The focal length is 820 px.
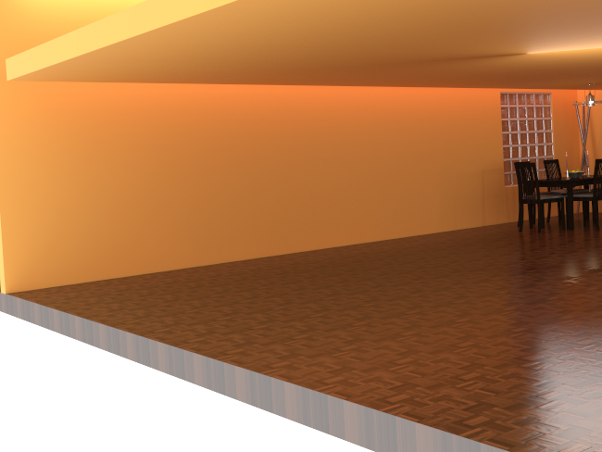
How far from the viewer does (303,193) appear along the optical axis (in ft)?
28.6

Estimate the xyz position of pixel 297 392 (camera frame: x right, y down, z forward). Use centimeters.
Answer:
(-1, 72, 361)

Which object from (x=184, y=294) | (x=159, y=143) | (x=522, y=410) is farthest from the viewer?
(x=159, y=143)

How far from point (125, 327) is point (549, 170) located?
762 centimetres

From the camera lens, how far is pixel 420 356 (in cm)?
396

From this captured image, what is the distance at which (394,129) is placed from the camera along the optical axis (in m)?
9.45

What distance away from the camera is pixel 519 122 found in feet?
35.3

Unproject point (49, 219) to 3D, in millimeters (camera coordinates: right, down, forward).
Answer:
(-2146, -56, 7186)

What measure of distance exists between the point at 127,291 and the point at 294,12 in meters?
3.34

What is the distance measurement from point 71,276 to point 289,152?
2569 mm

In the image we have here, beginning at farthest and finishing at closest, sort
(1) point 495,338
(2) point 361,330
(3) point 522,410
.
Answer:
(2) point 361,330, (1) point 495,338, (3) point 522,410

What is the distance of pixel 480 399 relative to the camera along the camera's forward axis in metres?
3.21

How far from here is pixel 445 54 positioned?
6.12 metres

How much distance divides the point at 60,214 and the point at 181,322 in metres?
2.52

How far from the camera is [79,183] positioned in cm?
732

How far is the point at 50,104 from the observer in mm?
7147

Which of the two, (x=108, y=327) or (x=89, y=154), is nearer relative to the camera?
(x=108, y=327)

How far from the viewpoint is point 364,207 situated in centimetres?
922

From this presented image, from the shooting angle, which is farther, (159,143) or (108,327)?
(159,143)

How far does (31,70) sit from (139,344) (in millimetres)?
2360

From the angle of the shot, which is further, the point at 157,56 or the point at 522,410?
the point at 157,56

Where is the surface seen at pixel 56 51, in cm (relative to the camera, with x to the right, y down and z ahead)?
(-165, -118, 561)

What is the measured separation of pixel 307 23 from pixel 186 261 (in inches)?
156
